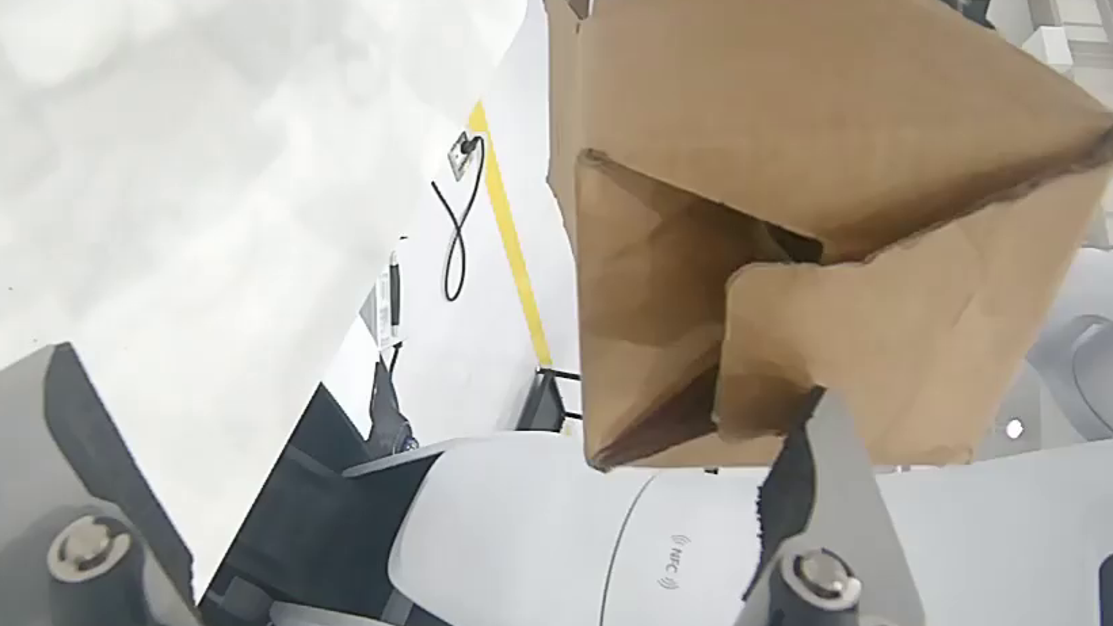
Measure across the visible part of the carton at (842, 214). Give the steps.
True span ≈ 8.4 cm
Endpoints: (564, 222), (1098, 207)
Span in the image = √((1098 - 564)² + (222 - 207)²) = 534 px
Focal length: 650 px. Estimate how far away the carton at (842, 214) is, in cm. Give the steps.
Distance = focal length × true span / span in the image = 650 × 8.4 / 534 = 10.2 cm
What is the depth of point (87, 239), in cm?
26.5
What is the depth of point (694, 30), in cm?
13.2
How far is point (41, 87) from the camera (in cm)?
23.7
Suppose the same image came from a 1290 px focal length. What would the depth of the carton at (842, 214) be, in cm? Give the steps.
Distance = focal length × true span / span in the image = 1290 × 8.4 / 534 = 20.3 cm
